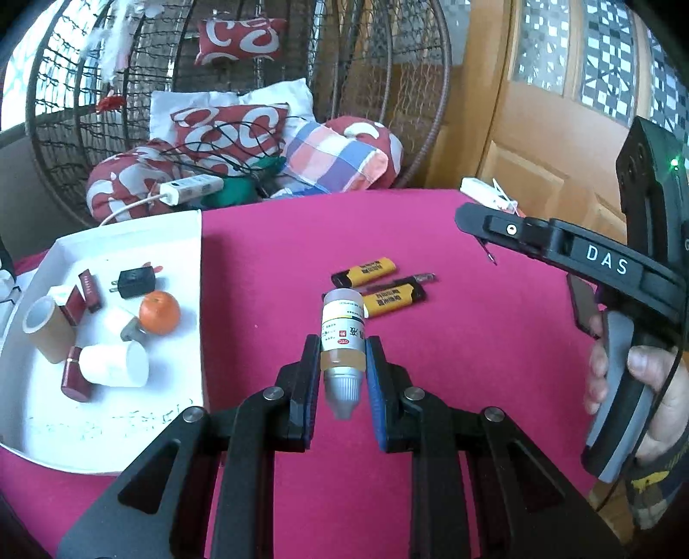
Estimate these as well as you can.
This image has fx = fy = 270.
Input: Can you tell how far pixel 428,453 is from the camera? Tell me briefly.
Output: Pixel 428,453 appears at a camera distance of 5.3 cm.
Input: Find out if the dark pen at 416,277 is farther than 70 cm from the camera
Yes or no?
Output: No.
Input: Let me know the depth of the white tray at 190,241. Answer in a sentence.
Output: The z-distance from the camera to the white tray at 190,241 is 31.0 cm.
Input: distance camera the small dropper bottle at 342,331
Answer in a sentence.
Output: The distance between the lens and the small dropper bottle at 342,331 is 11.2 cm.
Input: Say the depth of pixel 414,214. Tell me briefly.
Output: Pixel 414,214 sits 45.1 cm from the camera.
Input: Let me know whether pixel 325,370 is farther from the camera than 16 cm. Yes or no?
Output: No.
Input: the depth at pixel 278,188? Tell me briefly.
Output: Measured from the camera, pixel 278,188 is 57.4 cm away.
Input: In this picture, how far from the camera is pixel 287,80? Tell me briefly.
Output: Judging by eye, pixel 287,80 is 77.1 cm from the camera.
